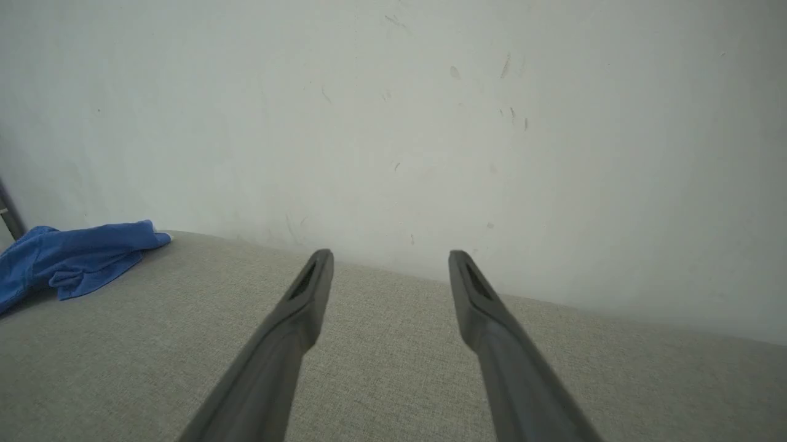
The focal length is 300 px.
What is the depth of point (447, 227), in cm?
49.1
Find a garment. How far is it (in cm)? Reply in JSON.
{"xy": [67, 257], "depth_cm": 36.3}
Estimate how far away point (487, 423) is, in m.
0.219
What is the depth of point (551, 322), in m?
0.331
